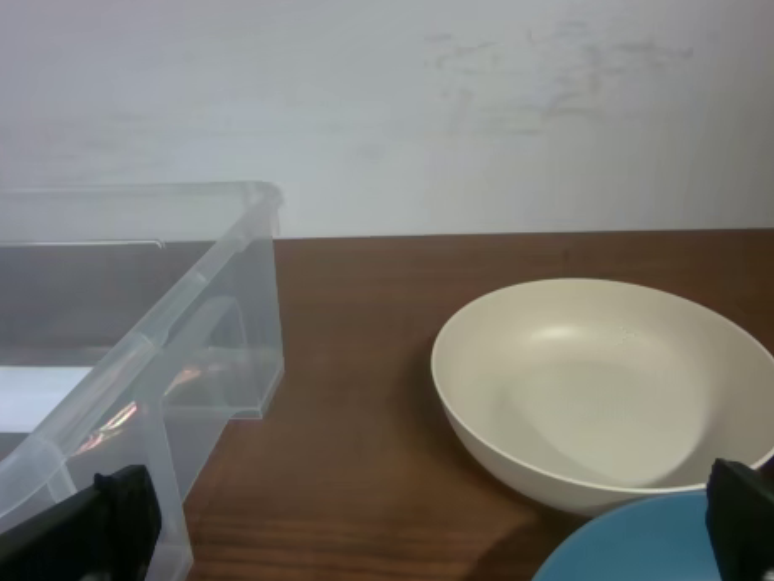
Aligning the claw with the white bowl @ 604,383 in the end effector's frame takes 13 centimetres right and 14 centimetres down.
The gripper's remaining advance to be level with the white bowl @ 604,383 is 25 centimetres.
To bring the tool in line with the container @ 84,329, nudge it left.
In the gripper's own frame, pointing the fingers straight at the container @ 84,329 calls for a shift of 26 centimetres left and 13 centimetres down.
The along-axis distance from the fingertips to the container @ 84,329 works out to 30 centimetres.
